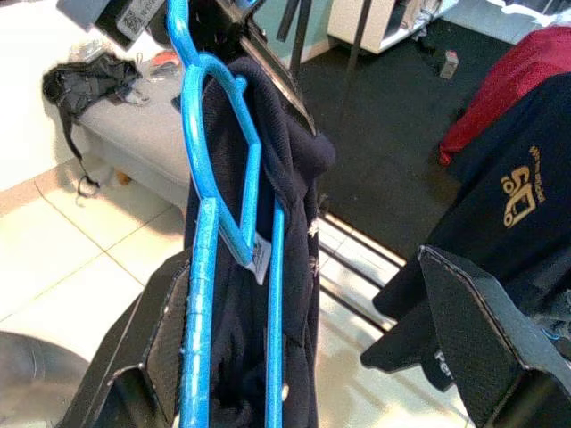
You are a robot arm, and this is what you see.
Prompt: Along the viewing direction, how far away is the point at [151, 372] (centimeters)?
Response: 6.9 centimeters

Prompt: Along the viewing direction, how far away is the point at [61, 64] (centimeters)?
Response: 86.8 centimeters

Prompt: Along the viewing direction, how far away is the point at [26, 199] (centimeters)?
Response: 99.4 centimeters

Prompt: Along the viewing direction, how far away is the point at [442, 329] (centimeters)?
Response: 9.7 centimeters

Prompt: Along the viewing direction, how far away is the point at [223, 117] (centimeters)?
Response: 15.5 centimeters

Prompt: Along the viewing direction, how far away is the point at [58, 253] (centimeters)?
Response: 94.1 centimeters

